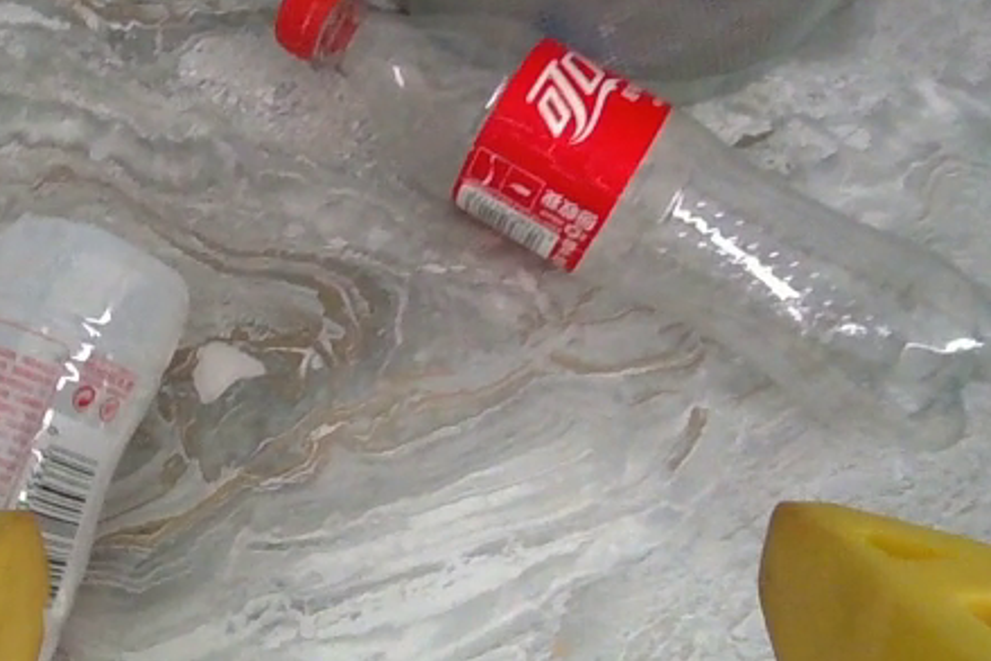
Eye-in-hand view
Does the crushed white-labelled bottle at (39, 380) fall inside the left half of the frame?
Yes

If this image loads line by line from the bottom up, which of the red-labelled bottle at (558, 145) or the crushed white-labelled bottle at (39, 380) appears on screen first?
The crushed white-labelled bottle

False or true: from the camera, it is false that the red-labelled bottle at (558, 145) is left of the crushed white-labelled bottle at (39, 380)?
True

